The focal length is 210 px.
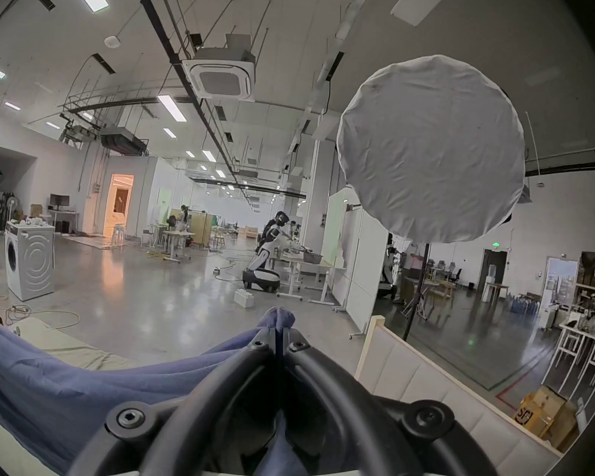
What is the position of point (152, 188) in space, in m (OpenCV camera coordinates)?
(-4.648, -1.652, 5.656)

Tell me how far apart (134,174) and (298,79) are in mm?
5884

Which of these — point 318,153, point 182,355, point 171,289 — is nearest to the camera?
point 182,355

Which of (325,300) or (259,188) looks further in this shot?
(259,188)

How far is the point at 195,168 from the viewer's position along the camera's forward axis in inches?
269.06

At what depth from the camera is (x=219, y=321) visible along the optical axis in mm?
2301

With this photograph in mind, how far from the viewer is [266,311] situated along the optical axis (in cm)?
291.5

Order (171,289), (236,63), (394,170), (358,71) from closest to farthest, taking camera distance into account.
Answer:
(394,170) < (236,63) < (171,289) < (358,71)

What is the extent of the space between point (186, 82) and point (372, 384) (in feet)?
15.42

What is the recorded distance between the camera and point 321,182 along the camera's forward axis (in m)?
5.91

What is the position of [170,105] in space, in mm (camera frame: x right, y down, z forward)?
(-2493, -2705, 3186)

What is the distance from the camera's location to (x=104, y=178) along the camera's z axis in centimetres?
503.2

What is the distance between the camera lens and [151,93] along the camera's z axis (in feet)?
14.50

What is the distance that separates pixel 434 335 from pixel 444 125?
3.75m

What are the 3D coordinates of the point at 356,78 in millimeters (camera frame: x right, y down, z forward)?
(1501, -3804, 4022)

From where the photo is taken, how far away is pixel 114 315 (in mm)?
1637

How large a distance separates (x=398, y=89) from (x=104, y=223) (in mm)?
8184

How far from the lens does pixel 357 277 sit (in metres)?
3.10

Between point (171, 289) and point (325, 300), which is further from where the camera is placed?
point (325, 300)

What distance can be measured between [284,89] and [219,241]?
16.716ft

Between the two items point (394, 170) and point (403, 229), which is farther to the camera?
point (403, 229)

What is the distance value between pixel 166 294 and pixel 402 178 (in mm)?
3250

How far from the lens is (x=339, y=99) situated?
16.664 ft
